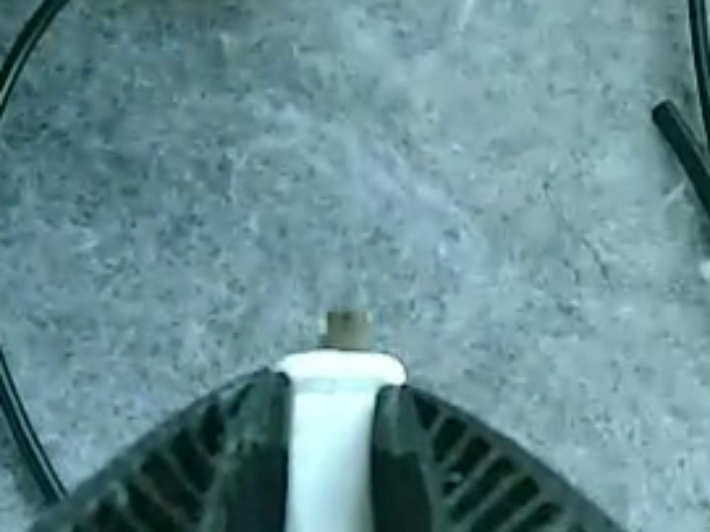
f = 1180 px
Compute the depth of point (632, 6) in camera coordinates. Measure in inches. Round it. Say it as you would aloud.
Ten inches
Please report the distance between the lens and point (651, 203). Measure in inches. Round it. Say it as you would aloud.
Ten inches
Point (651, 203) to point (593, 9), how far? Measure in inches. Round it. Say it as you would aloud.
Two inches
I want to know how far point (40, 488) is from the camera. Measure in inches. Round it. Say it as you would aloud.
Eight inches
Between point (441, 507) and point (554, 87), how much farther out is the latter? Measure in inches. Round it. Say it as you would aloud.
Six inches
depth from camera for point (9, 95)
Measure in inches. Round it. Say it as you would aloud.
Nine inches
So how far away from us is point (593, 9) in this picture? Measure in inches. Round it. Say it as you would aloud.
Ten inches
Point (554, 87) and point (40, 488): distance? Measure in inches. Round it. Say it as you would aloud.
Five inches
